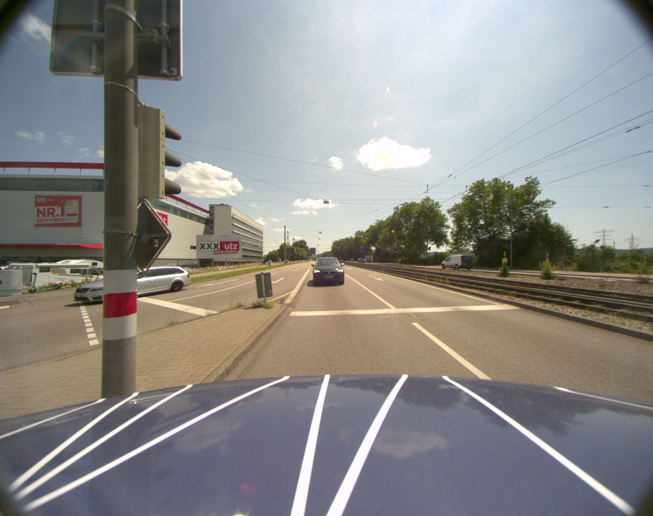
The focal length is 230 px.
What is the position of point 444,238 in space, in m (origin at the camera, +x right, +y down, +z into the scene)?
(28.39, -5.33, 56.04)

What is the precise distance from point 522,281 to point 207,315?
18832 mm

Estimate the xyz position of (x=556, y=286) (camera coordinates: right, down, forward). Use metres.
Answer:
(12.92, 1.45, 12.93)

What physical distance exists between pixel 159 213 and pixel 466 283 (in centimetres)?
9537

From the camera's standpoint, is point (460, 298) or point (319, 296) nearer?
point (460, 298)

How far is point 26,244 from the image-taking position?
54.2m

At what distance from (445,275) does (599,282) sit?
9487 mm

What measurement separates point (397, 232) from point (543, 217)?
38261 mm

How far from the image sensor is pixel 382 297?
9.00 m

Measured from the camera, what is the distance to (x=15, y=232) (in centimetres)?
5952

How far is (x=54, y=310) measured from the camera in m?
9.30

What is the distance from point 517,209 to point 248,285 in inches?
1707

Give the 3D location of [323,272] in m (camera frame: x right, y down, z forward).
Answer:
(-0.21, 0.67, 12.70)

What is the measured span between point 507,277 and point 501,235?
22.0 metres

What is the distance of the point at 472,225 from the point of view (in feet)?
119

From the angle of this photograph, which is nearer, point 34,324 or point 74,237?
point 34,324

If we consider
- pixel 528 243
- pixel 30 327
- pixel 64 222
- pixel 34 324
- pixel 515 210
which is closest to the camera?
pixel 30 327

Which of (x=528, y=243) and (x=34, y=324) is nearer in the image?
(x=34, y=324)

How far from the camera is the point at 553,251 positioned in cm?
3323

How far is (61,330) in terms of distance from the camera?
20.2 feet

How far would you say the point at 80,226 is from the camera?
5996 centimetres

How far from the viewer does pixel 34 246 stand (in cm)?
5453

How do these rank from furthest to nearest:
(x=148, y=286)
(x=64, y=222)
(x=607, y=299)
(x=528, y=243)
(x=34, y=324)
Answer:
(x=64, y=222) > (x=528, y=243) > (x=148, y=286) > (x=607, y=299) > (x=34, y=324)
